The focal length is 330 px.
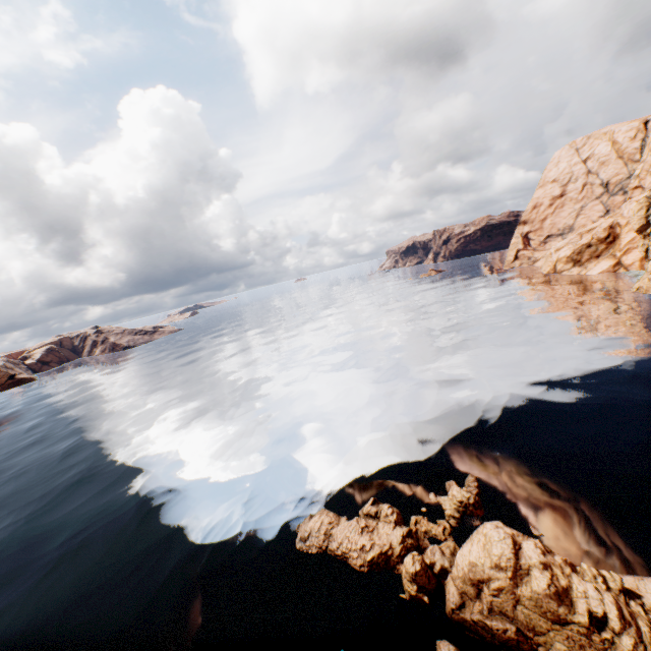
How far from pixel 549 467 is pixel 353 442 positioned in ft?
38.3

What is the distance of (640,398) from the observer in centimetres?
2053

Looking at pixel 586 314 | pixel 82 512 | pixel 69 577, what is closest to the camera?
pixel 69 577

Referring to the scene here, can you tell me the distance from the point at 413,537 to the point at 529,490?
6.32m

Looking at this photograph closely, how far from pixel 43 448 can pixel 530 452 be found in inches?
1948

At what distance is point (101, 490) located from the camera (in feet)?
83.9

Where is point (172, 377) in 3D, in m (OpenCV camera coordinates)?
(-26.82, 9.18, 57.03)

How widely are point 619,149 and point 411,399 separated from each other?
8463cm

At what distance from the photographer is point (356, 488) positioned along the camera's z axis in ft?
61.5

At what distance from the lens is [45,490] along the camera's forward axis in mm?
27797

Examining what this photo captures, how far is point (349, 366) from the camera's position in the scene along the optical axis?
1572 inches

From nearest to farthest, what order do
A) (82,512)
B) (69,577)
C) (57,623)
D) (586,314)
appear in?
(57,623) < (69,577) < (82,512) < (586,314)

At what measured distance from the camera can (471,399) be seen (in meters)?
25.4

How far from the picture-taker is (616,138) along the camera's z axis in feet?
235

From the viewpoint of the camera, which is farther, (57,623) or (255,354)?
(255,354)

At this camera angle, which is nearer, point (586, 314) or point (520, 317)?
point (586, 314)

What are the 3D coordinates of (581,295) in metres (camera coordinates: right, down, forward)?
(35.71, -4.19, 45.44)

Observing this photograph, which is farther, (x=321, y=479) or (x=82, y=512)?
(x=82, y=512)

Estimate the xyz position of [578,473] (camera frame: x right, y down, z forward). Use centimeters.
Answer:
(1246, 730, 1605)

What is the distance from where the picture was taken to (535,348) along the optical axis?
31.9 m

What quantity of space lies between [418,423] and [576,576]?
45.8 ft

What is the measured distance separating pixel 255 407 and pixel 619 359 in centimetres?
3245

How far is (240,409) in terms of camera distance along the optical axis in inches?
1375
